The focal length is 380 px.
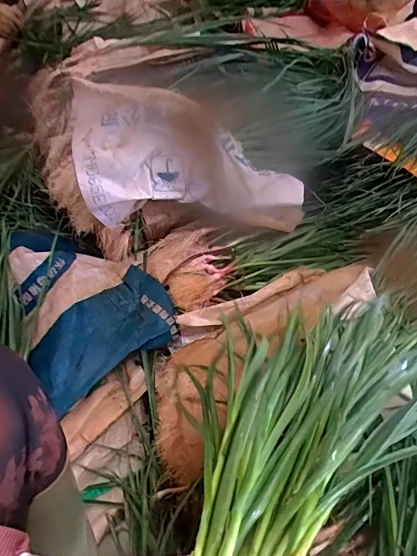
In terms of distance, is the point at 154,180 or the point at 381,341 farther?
the point at 154,180

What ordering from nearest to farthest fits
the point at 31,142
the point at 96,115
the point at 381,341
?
the point at 381,341 → the point at 96,115 → the point at 31,142

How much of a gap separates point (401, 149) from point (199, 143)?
41.7 cm

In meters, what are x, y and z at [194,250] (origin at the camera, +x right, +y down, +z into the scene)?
(-0.030, -0.059, 0.801)

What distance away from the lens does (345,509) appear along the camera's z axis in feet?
1.414

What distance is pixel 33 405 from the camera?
34.9 centimetres

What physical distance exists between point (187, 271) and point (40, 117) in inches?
25.75

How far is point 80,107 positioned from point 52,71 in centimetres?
64.6

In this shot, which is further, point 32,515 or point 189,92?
point 189,92

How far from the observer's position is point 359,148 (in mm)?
807

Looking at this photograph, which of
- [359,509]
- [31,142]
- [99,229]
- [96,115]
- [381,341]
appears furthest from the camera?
[31,142]

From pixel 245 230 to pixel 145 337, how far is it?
0.982 feet

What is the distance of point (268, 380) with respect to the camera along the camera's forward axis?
1.228ft

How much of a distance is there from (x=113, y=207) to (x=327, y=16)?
1075 mm

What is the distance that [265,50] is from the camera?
0.850 metres

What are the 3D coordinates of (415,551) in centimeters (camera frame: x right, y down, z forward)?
(19.5, 25.8, 36.0)

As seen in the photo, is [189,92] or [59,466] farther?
[189,92]

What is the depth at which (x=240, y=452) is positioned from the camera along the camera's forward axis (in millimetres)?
305

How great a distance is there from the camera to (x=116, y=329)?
2.361ft

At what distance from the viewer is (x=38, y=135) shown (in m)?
1.076

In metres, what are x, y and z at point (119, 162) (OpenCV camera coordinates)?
(-0.170, -0.219, 0.719)

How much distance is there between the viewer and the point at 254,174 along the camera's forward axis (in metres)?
0.725

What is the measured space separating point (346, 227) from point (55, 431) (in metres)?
0.652
